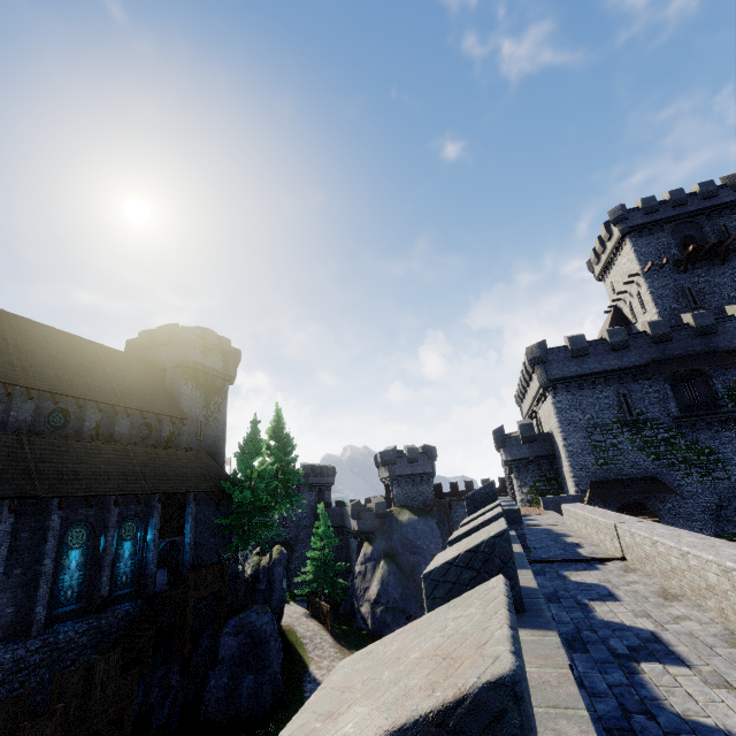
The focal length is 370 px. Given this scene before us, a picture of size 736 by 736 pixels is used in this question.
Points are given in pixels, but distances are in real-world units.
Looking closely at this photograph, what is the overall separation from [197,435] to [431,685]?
114ft

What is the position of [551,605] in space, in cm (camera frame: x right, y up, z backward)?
(393, -508, -788)

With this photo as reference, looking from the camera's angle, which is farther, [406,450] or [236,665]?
[406,450]

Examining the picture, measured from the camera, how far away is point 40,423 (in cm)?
2111

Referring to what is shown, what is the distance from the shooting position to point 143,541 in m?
22.4

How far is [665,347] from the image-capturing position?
29.6m

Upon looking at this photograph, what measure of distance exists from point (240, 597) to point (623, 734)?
27.4 meters

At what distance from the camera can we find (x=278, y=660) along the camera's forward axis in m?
24.7

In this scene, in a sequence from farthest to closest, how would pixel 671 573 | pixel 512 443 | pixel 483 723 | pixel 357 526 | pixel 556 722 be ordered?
pixel 357 526
pixel 512 443
pixel 671 573
pixel 556 722
pixel 483 723

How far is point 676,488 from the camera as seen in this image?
89.4 feet

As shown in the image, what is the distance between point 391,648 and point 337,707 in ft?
1.76

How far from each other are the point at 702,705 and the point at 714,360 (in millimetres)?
32952

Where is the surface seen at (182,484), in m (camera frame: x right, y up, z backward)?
(-13.05, -8.20, -25.86)

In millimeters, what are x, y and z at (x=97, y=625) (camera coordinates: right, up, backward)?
(-13822, -13118, -18781)

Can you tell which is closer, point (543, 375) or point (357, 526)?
point (543, 375)

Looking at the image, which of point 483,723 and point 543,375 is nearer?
point 483,723

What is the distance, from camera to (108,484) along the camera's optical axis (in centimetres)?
2097

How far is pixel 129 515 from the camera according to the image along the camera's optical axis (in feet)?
71.8

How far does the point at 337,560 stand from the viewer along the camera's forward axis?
53312mm

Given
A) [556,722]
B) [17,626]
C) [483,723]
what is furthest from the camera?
[17,626]

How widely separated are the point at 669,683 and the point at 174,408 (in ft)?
107

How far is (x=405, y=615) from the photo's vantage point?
34625 mm

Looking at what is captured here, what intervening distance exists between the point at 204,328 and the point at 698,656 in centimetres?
3670
